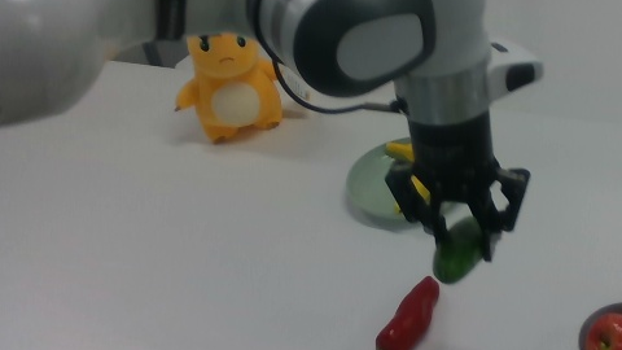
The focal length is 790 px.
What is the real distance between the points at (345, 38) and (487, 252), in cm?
30.3
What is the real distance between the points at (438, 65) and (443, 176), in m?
0.139
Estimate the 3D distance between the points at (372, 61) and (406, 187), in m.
0.214
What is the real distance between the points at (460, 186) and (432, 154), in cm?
5.1
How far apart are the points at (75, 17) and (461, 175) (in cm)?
36.6
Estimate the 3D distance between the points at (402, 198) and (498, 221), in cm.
9.5
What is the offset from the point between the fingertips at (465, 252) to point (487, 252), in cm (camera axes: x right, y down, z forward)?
2.0, -0.4, -2.5
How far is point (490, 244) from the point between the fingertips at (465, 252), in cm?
3.6
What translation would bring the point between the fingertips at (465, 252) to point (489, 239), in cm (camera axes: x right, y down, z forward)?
2.1, -1.7, -2.9
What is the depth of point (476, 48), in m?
0.638
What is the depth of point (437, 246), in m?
0.786
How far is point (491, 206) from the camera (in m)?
0.760
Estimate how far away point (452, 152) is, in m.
0.682
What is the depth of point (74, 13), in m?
0.482
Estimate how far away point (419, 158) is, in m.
0.704
